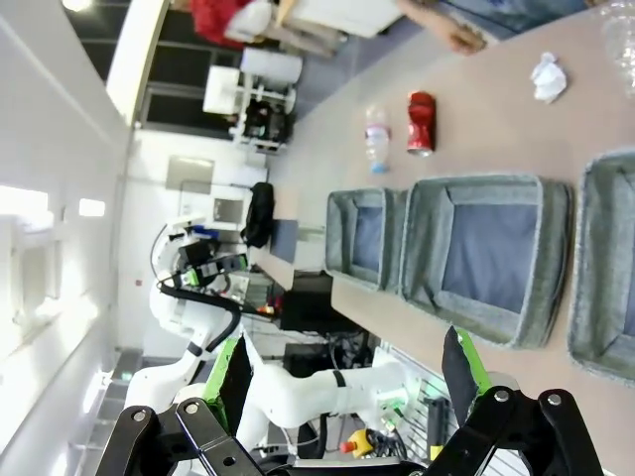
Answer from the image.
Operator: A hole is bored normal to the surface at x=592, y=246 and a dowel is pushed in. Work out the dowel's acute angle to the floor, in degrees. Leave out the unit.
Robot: 1
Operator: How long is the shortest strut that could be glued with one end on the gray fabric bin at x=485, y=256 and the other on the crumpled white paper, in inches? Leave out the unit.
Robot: 4.7
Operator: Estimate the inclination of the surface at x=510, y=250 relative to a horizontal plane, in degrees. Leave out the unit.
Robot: 2
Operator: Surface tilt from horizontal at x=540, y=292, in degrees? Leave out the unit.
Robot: 88
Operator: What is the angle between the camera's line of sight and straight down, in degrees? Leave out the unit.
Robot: 69
